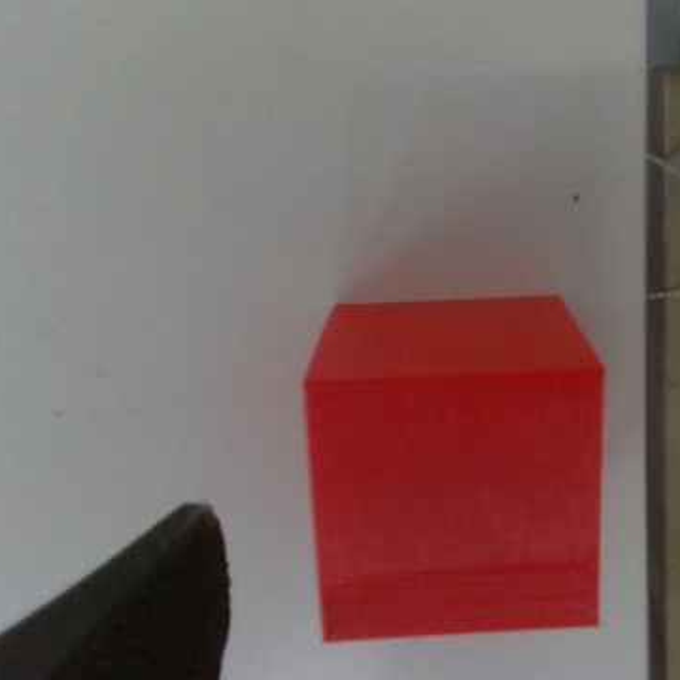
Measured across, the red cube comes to 0.049 metres.
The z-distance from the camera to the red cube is 0.144 metres.
